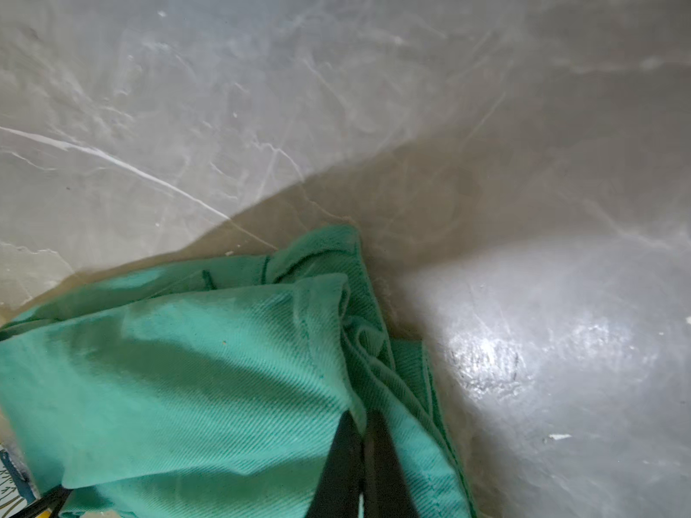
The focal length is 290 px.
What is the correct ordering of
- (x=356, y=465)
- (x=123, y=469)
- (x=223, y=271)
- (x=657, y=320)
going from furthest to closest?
(x=123, y=469) > (x=223, y=271) > (x=657, y=320) > (x=356, y=465)

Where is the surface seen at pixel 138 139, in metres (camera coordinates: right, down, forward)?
(-0.122, -0.066, 0.175)

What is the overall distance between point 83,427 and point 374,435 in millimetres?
285

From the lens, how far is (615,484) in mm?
122

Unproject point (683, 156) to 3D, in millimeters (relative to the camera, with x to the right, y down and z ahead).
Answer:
(103, -29, 86)

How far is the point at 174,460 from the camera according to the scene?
17.3cm

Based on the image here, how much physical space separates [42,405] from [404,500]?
14.28 inches

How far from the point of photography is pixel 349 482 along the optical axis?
0.066m

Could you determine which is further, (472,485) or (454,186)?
(472,485)

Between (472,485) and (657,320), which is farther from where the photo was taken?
(472,485)

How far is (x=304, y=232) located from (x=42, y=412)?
326 mm

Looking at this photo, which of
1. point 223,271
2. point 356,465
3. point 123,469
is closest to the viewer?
point 356,465

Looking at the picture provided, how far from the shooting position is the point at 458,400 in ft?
0.460

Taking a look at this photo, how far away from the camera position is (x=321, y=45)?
0.389 ft

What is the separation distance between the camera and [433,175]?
116mm

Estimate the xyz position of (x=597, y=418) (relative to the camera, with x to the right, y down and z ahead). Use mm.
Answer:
(104, 61, 117)

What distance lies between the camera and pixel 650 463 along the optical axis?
0.114m

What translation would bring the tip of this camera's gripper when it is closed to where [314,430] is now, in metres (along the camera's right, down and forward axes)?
(-0.017, 0.021, 0.036)

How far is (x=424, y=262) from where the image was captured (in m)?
0.127

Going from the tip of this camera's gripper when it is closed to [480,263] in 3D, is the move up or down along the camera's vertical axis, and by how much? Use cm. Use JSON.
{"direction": "up", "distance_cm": 4.9}

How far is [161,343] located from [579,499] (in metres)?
0.227

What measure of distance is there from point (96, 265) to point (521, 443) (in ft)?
0.995

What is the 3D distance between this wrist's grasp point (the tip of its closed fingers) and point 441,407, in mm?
60

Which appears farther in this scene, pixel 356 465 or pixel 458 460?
pixel 458 460

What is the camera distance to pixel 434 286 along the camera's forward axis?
0.424 feet

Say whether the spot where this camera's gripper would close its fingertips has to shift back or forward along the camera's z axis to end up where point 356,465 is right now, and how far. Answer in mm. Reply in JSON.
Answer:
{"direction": "back", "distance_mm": 23}

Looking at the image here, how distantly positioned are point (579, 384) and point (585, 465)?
39 mm
